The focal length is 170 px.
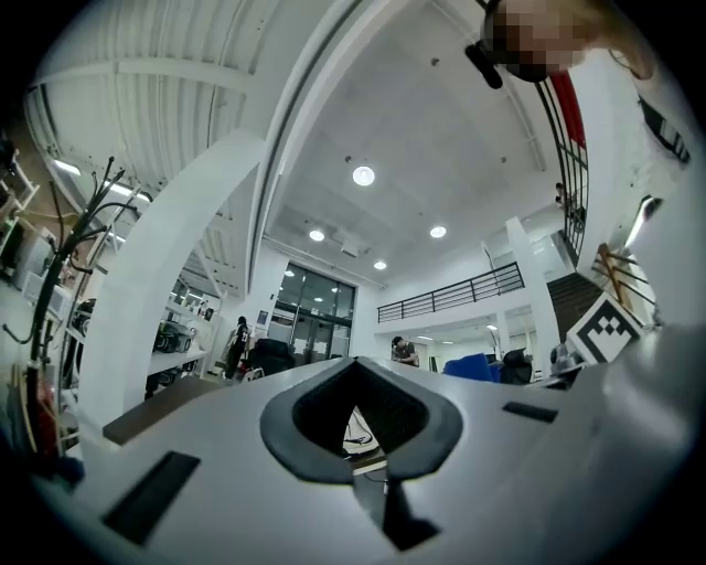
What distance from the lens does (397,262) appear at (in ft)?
25.380

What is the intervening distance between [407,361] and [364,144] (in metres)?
5.470

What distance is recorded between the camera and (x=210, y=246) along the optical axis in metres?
2.875

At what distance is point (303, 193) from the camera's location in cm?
536.3

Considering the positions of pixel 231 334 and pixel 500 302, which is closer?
pixel 500 302

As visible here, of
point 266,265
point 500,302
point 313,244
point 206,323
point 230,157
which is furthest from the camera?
point 313,244

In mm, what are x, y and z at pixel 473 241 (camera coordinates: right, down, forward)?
(4799, -1404, 5690)

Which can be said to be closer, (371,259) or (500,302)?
(500,302)

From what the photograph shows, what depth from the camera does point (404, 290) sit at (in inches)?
287.63

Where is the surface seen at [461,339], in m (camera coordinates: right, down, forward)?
(4.705, 2.735, 6.203)

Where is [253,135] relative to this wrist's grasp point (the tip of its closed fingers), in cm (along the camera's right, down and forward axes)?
(-75.1, -110.6, 78.9)

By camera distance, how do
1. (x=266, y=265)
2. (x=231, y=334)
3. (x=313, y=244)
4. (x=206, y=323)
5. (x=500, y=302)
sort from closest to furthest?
1. (x=206, y=323)
2. (x=500, y=302)
3. (x=231, y=334)
4. (x=266, y=265)
5. (x=313, y=244)

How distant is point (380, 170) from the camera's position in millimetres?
4425

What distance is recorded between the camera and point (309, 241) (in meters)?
7.048

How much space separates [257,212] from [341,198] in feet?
12.952

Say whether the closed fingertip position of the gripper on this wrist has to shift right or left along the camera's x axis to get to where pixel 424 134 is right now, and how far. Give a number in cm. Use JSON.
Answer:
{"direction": "right", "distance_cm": 183.4}

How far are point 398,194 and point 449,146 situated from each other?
6.921 feet

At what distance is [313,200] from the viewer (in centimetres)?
556.7

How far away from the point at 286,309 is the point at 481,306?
6736 millimetres

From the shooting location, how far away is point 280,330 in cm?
574.8

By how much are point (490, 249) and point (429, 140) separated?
13.778ft

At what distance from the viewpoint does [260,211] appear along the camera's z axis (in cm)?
203.1

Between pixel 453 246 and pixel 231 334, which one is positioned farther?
pixel 453 246

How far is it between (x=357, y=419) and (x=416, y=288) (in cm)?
677.7

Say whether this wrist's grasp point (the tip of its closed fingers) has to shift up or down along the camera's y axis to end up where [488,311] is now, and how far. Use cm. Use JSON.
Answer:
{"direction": "down", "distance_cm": 97.4}

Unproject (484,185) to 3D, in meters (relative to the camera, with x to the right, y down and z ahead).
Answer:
(4.113, -2.829, 3.999)

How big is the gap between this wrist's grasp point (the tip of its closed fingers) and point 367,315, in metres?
7.738
